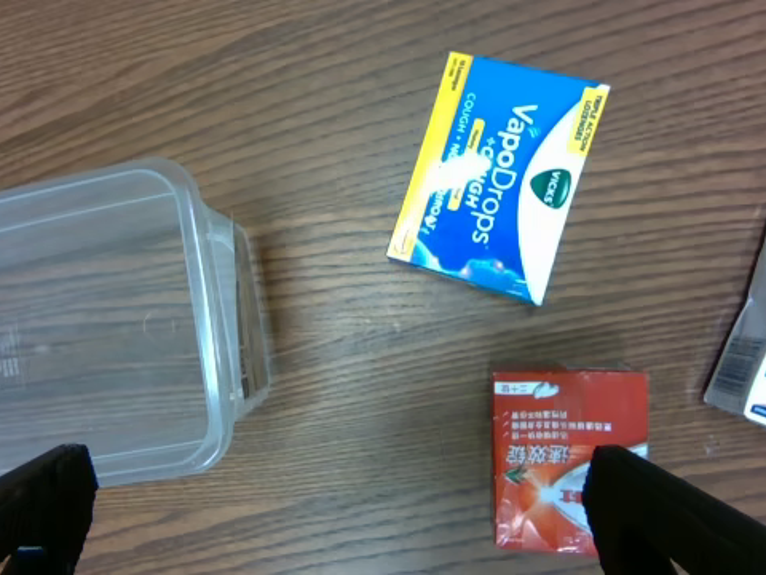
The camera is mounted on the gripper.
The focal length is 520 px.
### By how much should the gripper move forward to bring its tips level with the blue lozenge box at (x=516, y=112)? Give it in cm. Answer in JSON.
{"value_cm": 20.0}

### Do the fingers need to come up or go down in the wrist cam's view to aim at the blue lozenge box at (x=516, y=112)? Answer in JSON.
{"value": "up"}

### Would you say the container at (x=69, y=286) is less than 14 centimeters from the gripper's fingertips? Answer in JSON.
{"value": false}

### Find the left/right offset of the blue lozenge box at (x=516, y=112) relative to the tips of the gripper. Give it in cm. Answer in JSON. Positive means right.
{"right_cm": 9.1}

